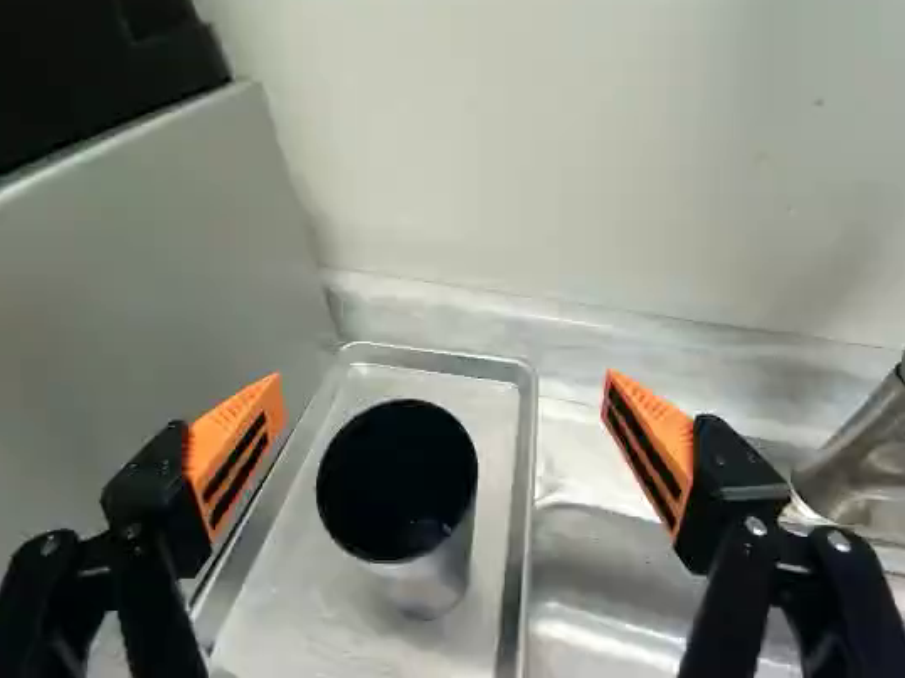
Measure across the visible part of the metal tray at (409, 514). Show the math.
Physical size ≈ 23.6 cm
Edges: (253, 507), (528, 521)
Apparent size = √((528 − 253)² + (521 − 507)²) = 275 px
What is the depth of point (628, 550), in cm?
33.4
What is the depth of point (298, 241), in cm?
35.9
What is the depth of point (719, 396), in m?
0.407
